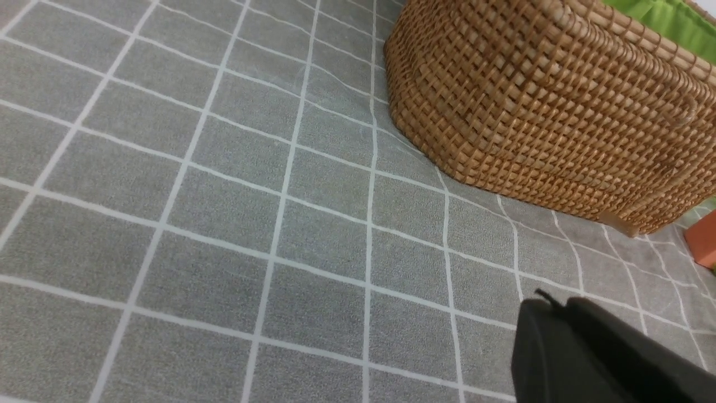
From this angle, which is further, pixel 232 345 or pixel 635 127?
pixel 635 127

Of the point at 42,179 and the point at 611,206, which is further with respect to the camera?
the point at 611,206

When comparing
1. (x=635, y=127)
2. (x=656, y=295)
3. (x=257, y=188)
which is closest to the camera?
(x=257, y=188)

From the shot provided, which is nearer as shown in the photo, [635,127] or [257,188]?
[257,188]

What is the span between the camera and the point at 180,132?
0.258 metres

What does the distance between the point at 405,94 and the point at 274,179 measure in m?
0.123

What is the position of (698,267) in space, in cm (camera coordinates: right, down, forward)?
(28.4, 5.0, 42.7)

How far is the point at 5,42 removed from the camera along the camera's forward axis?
24.3 centimetres

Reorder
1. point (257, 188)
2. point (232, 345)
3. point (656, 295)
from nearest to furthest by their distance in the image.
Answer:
point (232, 345) → point (257, 188) → point (656, 295)

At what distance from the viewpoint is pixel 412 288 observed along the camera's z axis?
263mm

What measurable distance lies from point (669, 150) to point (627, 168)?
2.7cm

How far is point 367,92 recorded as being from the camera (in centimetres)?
36.3

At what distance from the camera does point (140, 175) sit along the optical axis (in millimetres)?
231

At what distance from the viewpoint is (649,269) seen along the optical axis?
388 millimetres

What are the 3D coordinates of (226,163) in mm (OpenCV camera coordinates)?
(-69, -23, 259)

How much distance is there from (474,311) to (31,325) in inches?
7.91

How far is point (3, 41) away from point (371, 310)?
22.0cm

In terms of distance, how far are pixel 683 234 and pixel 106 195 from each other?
1.507 feet

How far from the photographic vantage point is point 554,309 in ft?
0.350

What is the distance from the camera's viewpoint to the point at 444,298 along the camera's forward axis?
0.884ft

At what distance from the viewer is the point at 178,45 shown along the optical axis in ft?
0.985

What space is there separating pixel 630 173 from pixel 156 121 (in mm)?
298

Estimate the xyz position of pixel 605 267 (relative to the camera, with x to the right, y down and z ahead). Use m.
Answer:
(0.172, 0.042, 0.359)
